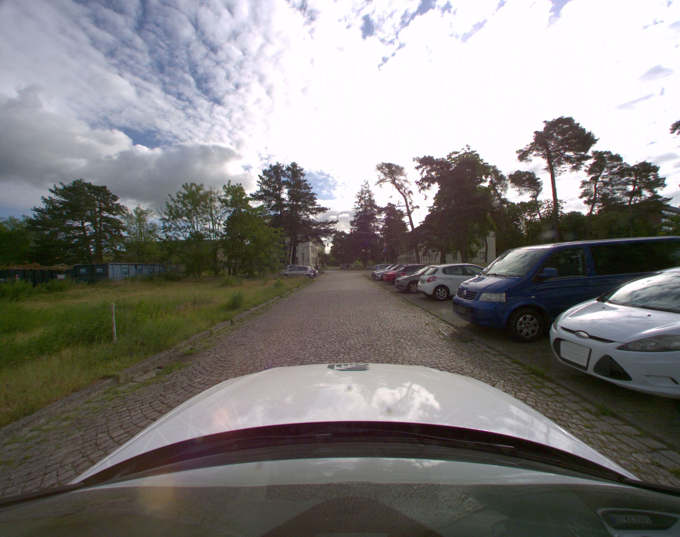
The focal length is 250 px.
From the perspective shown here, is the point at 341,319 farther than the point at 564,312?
Yes

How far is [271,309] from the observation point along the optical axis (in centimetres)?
939

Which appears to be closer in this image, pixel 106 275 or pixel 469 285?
pixel 469 285

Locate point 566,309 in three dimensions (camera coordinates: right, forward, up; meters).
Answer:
(3.35, 3.83, -0.64)

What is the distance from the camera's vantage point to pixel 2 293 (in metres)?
12.3

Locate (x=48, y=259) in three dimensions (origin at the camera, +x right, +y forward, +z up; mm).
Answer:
(-52257, 44957, 1248)

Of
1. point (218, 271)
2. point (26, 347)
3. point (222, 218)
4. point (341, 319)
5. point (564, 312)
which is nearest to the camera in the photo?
point (564, 312)

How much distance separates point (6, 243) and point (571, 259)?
82.0 meters

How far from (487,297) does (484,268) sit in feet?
4.72

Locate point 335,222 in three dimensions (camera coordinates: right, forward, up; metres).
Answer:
(-1.76, 48.35, 8.31)

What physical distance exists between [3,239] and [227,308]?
77.5 meters

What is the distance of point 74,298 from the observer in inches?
521

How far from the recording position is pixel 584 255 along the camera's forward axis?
5.07m

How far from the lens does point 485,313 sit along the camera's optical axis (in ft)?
16.8

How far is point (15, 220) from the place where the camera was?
5082cm

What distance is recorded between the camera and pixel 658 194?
40.7 meters

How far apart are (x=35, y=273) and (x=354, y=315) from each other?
28794 millimetres

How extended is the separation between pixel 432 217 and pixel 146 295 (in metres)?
27.8

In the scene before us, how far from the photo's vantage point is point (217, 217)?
25.9 meters

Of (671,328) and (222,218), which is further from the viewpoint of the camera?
(222,218)

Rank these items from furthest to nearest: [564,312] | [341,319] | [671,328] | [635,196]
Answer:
[635,196] → [341,319] → [564,312] → [671,328]

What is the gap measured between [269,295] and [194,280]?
13.7 meters

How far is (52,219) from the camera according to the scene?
4431 cm
